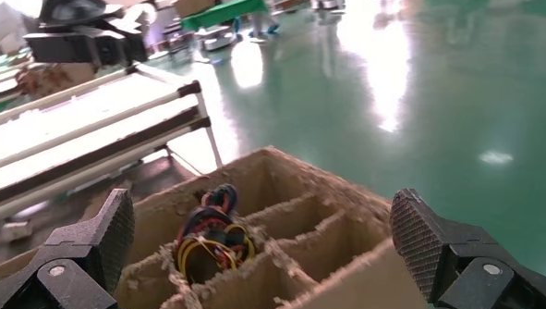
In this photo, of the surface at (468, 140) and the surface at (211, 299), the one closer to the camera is the surface at (211, 299).
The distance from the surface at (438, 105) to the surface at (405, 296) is 2839mm.
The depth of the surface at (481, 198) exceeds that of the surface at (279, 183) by 1490mm.
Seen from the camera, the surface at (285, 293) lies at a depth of 382mm.
